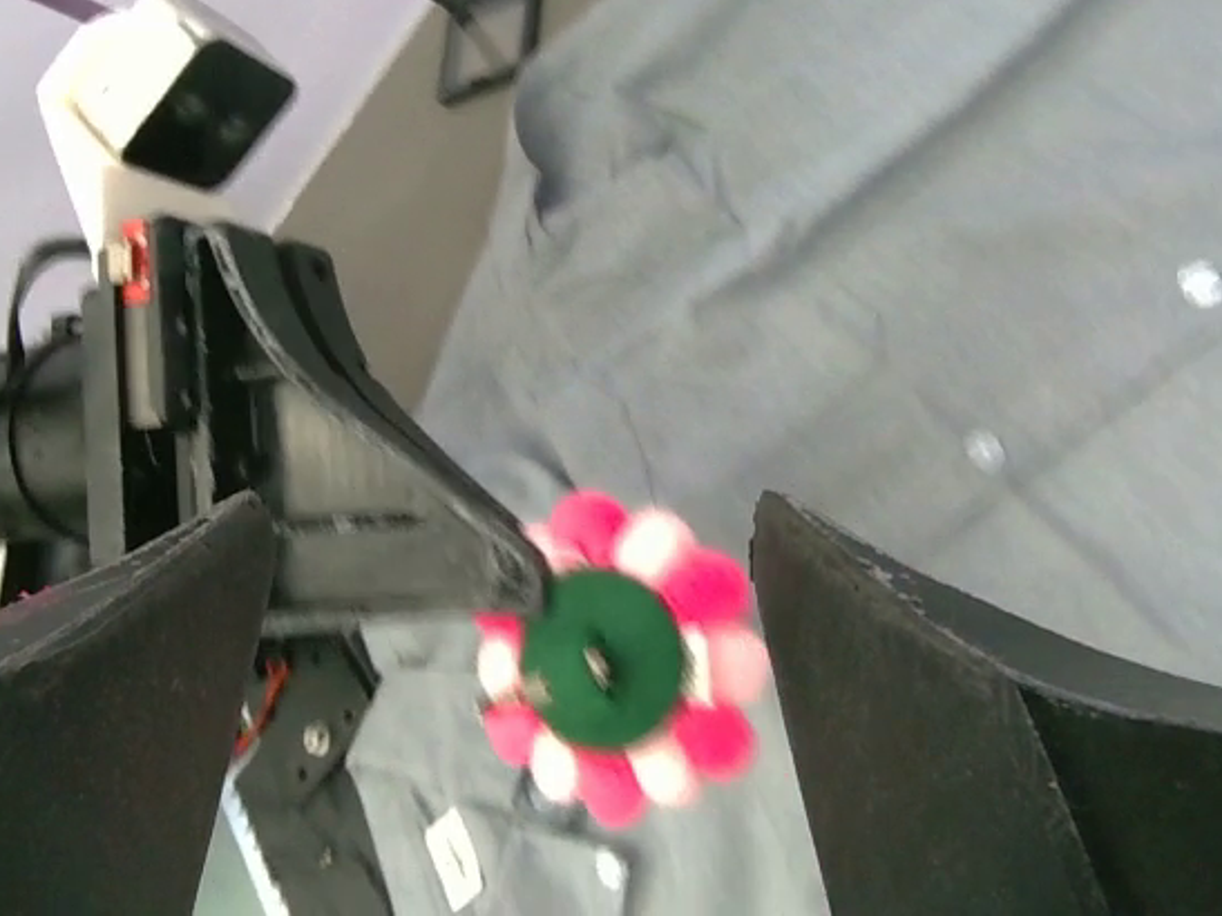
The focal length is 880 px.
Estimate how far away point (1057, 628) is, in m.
0.29
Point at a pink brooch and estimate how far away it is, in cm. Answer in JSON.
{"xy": [615, 691], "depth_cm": 18.9}
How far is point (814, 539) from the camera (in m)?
0.12
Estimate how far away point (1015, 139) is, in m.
0.34
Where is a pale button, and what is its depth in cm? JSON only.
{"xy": [1200, 284], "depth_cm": 29.3}
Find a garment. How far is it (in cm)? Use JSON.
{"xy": [870, 233], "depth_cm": 36.5}
